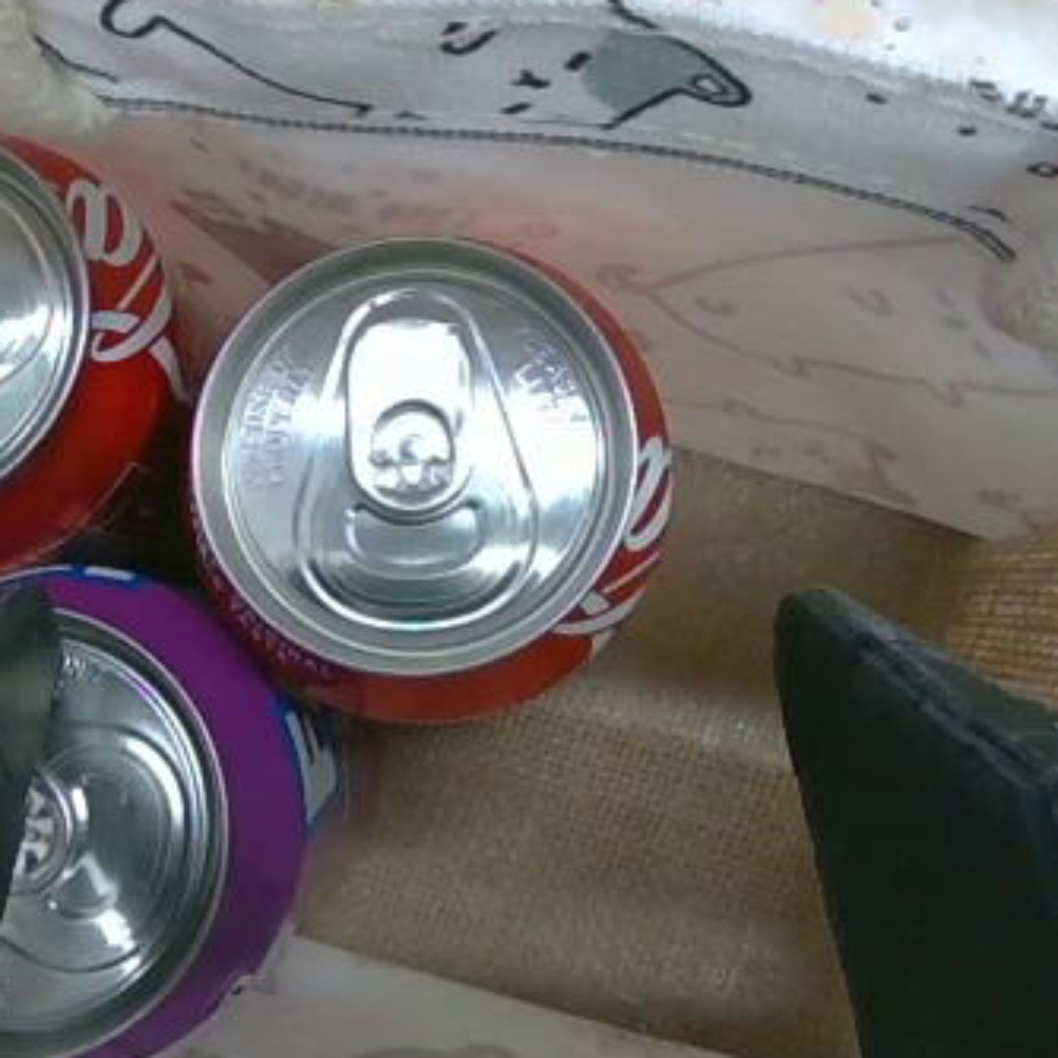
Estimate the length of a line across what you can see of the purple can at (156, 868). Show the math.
Actual size ≈ 5.8 cm
Edges: (142, 577), (165, 1045)
Size in the image = sqrt((165 - 142)^2 + (1045 - 577)^2) = 469 px
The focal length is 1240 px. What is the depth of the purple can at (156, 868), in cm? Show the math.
Depth = focal length * actual size / size in the image = 1240 * 5.8 / 469 = 15.3 cm
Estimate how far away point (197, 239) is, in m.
0.20
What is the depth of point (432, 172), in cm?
15.1
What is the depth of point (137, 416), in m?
0.17
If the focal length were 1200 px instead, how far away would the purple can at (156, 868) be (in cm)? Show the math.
Depth = focal length * actual size / size in the image = 1200 * 5.8 / 469 = 14.8 cm
